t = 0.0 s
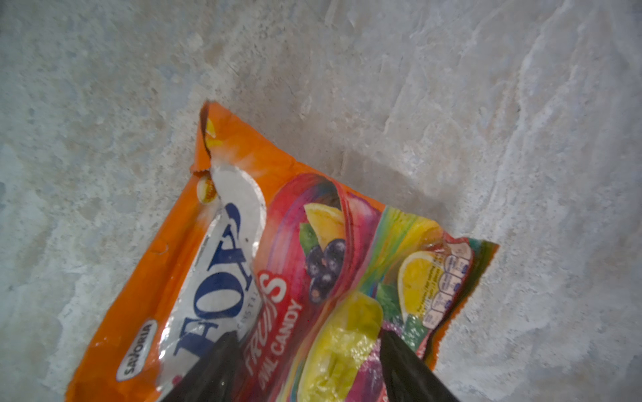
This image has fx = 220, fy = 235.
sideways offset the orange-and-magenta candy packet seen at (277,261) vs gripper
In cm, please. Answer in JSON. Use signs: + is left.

{"left_cm": 1.1}

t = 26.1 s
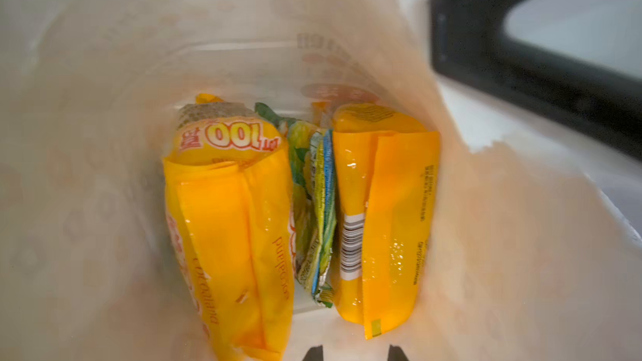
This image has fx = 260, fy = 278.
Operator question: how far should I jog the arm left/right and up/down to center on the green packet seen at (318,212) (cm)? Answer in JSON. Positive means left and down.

{"left_cm": 2.4, "down_cm": -0.6}

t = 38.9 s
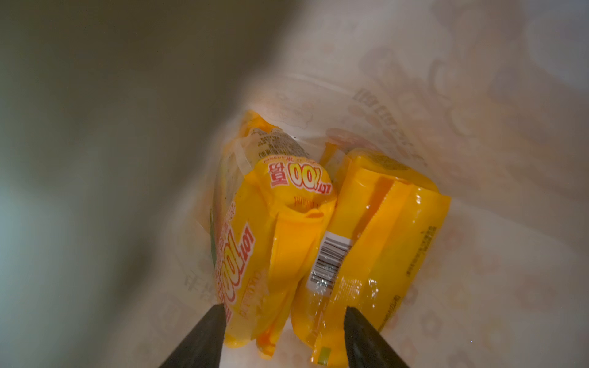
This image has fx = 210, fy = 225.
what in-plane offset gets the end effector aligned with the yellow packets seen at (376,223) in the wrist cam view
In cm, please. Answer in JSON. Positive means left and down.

{"left_cm": -5.5, "down_cm": -2.0}

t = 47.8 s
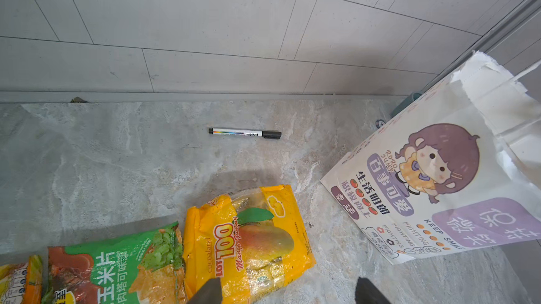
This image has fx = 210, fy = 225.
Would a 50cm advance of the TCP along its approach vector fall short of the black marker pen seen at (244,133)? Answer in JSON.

{"estimate": false}

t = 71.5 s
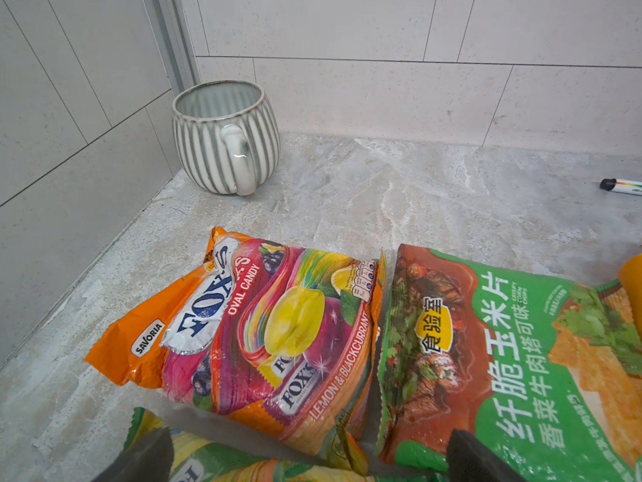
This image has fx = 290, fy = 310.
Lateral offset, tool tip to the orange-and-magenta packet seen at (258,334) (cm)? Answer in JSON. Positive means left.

{"left_cm": 2.6}

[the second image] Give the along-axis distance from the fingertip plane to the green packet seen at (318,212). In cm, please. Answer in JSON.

{"estimate_cm": 9.8}

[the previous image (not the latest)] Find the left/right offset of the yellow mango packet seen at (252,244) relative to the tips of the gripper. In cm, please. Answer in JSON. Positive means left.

{"left_cm": 4.6}

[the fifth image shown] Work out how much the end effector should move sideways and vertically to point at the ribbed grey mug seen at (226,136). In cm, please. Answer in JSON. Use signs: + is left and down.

{"left_cm": 6.7, "down_cm": -7.7}

